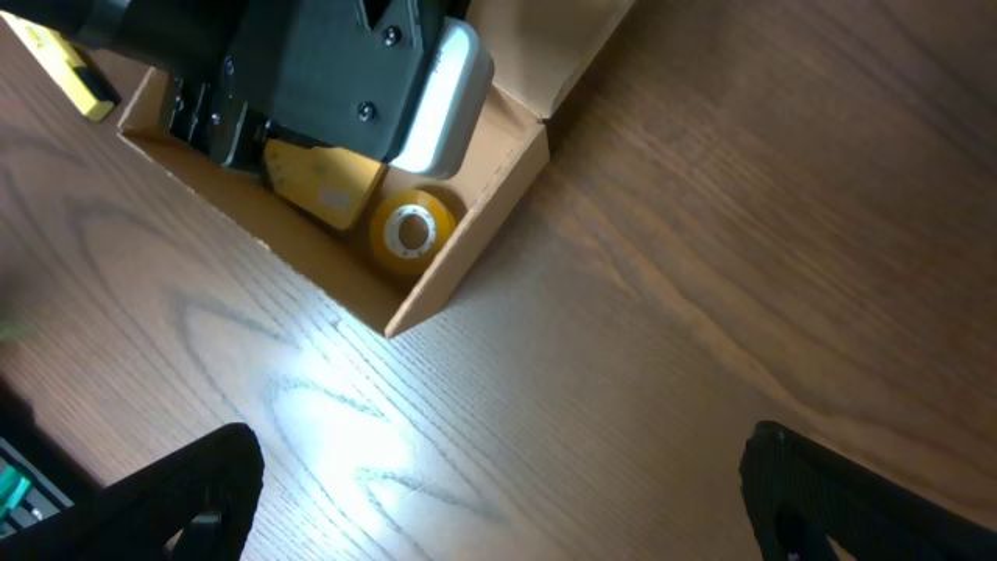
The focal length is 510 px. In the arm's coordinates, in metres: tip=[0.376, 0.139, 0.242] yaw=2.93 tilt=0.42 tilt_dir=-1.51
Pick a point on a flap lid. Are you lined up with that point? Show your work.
Flap lid: at (546, 36)
Going straight down, the gripper lands at: (539, 321)
Error right in the image ≈ 0.006 m
Error up in the image ≈ 0.144 m
Image right, in the arm's axes = (cos(yaw), sin(yaw)) = (cos(2.93), sin(2.93)) = (-0.978, 0.210)
Image up, in the arm's axes = (-sin(yaw), cos(yaw)) = (-0.210, -0.978)
Move = error right × image right + error up × image up = 0.006 × (-0.978, 0.210) + 0.144 × (-0.210, -0.978) = (-0.036, -0.140) m
Goal = tip + move = (0.376, 0.139) + (-0.036, -0.140) = (0.340, -0.001) m
Distance to move = √((-0.036)² + (-0.140)²) = 0.145 m
Lined up (within 0.02 m)? 0.145 ≥ 0.02, so no
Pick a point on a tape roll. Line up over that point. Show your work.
Tape roll: at (407, 256)
Going straight down, the gripper lands at: (539, 321)
Error right in the image ≈ -0.088 m
Error up in the image ≈ 0.044 m
Image right, in the arm's axes = (cos(yaw), sin(yaw)) = (cos(2.93), sin(2.93)) = (-0.978, 0.210)
Image up, in the arm's axes = (-sin(yaw), cos(yaw)) = (-0.210, -0.978)
Move = error right × image right + error up × image up = -0.088 × (-0.978, 0.210) + 0.044 × (-0.210, -0.978) = (0.077, -0.062) m
Goal = tip + move = (0.376, 0.139) + (0.077, -0.062) = (0.453, 0.077) m
Distance to move = √(0.077² + (-0.062)²) = 0.099 m
Lined up to begin with (within 0.02 m)? 0.099 ≥ 0.02, so no
